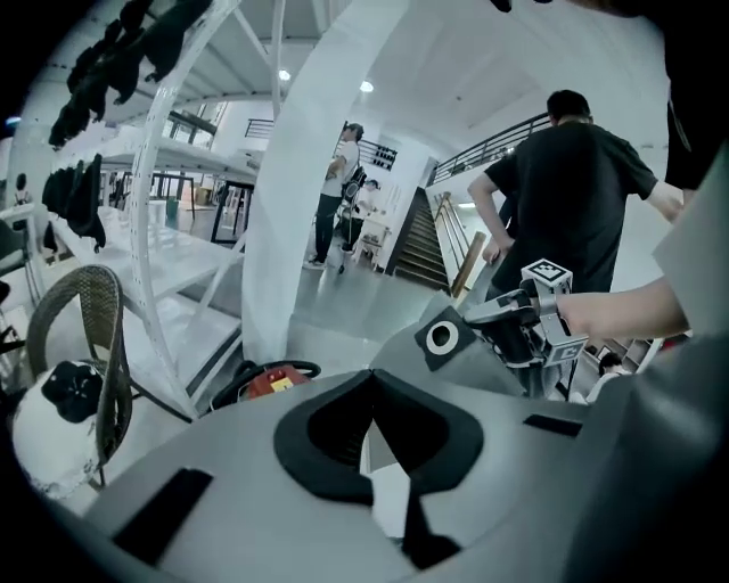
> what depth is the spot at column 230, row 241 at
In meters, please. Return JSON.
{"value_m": 1.72}
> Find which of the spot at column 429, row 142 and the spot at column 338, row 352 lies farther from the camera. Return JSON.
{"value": "spot at column 429, row 142"}
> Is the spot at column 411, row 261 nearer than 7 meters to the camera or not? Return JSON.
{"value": true}
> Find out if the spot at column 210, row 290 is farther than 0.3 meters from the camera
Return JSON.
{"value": true}
